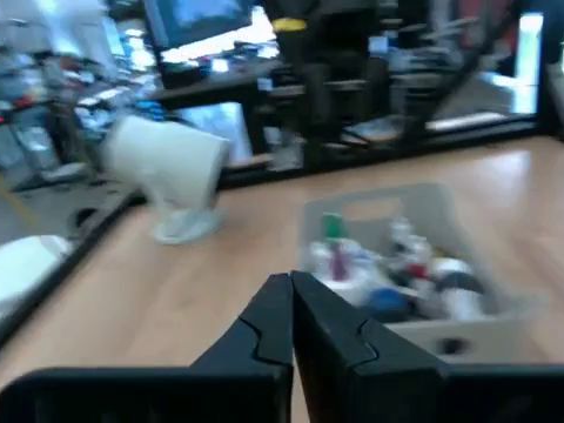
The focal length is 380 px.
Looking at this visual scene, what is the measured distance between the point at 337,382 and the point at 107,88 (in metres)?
4.419

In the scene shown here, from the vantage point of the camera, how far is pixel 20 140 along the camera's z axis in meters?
3.473

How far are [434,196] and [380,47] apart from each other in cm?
16.8

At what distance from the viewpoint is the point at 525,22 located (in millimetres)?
590

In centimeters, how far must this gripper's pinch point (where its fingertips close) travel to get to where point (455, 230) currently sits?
26.7

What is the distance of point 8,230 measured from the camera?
296.2 centimetres

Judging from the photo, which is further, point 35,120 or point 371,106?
point 35,120

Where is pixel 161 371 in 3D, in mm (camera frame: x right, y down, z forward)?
(-11, 15, 35)

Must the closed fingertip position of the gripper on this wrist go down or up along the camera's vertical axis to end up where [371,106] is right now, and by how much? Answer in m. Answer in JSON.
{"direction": "up", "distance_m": 0.129}

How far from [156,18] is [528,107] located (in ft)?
3.060

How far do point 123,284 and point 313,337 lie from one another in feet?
1.437

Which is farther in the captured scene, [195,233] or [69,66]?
[69,66]

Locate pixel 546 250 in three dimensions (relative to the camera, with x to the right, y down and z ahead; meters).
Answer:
(0.249, 0.037, 0.377)

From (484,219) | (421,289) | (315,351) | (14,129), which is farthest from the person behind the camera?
(14,129)

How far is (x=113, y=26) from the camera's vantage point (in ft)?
13.767

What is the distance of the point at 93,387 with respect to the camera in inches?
1.35

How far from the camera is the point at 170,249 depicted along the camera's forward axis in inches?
20.61

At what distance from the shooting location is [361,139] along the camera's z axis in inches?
27.03

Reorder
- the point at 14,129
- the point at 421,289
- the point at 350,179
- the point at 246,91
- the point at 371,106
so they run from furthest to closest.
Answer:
the point at 14,129
the point at 246,91
the point at 350,179
the point at 371,106
the point at 421,289

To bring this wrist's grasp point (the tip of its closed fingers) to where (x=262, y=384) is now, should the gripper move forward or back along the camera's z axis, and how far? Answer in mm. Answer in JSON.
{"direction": "back", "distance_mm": 74}

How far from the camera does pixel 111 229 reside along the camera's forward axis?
624 mm

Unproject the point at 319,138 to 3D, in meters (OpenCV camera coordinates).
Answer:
(0.062, -0.127, 0.667)

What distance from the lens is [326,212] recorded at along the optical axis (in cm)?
39.5

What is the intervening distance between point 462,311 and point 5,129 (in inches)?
181.39

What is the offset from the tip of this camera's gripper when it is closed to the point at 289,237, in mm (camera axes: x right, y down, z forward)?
(8, 14, 380)

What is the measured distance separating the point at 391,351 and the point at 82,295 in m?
0.483

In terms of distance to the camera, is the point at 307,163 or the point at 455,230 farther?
the point at 307,163
